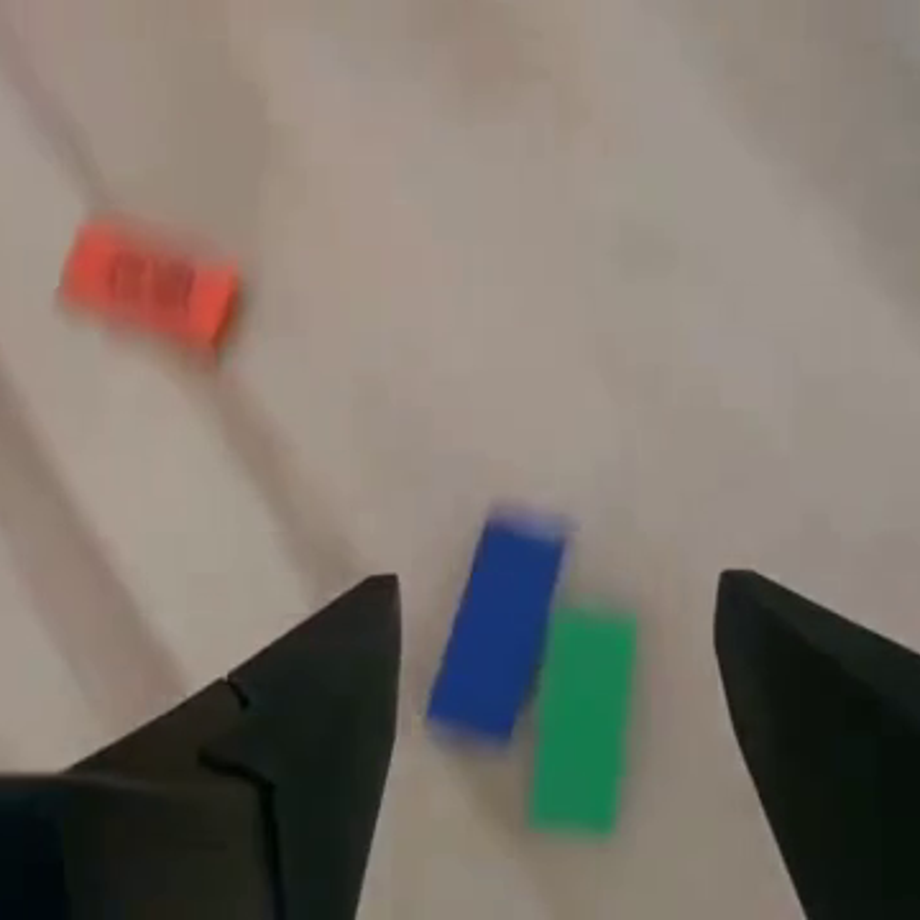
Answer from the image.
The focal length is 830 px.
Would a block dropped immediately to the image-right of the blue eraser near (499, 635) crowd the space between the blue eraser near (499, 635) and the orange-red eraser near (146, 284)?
No
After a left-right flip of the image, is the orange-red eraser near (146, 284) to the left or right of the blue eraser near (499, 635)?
Right
